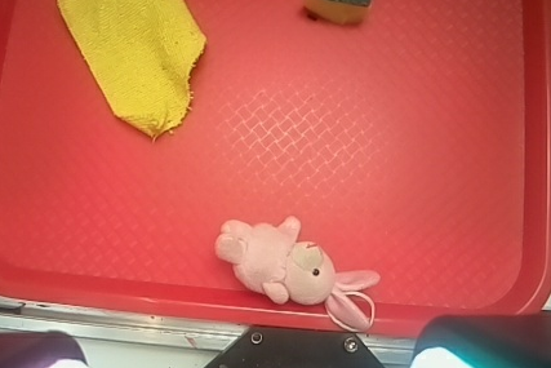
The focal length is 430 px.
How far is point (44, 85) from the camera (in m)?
0.305
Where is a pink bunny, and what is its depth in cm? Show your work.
Pixel: (279, 267)
Opposite edges: (282, 303), (314, 244)
Span in the image = √((314 − 282)² + (303 − 244)²) = 67 px
True span ≈ 4.2 cm
Distance = focal length × true span ÷ span in the image = 430 × 4.2 ÷ 67 = 27.0 cm
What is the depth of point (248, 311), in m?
0.276
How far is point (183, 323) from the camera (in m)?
0.290
